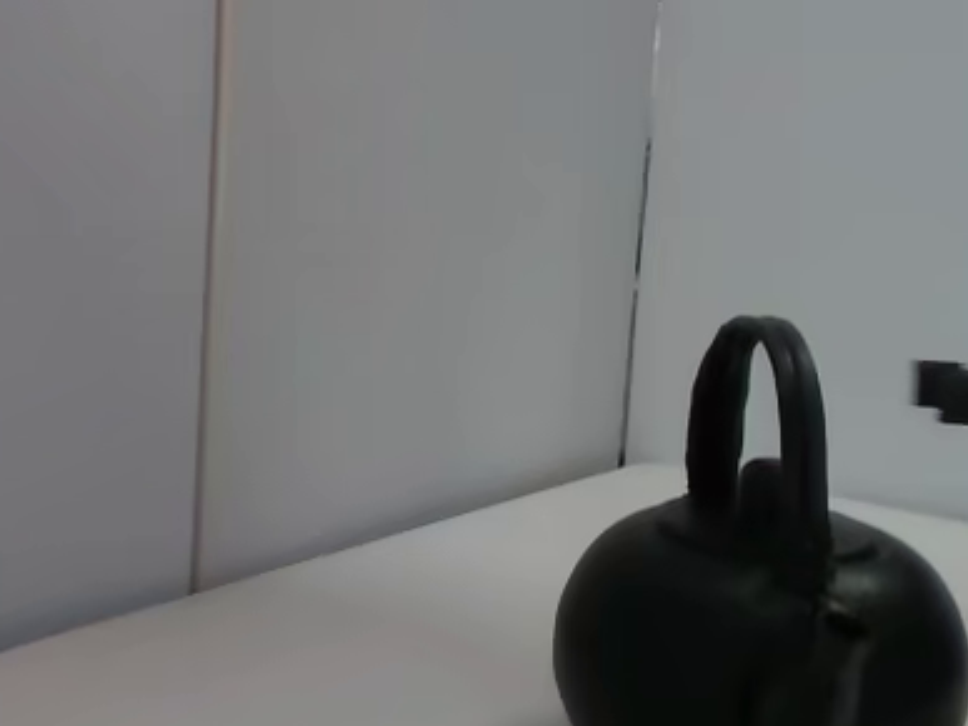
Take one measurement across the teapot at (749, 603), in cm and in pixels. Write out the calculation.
Real size: about 11.6 cm
Edge pixels: (565, 710), (877, 530)
Apparent size = sqrt((877 - 565)^2 + (710 - 530)^2) = 360 px
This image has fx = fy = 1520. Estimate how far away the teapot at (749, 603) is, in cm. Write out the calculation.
Depth = focal length * real size / apparent size = 1520 * 11.6 / 360 = 49.0 cm
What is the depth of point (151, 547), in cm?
66.0
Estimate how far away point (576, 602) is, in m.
0.50
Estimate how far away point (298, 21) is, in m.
0.69
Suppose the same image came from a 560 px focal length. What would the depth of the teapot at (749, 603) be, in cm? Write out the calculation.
Depth = focal length * real size / apparent size = 560 * 11.6 / 360 = 18.0 cm
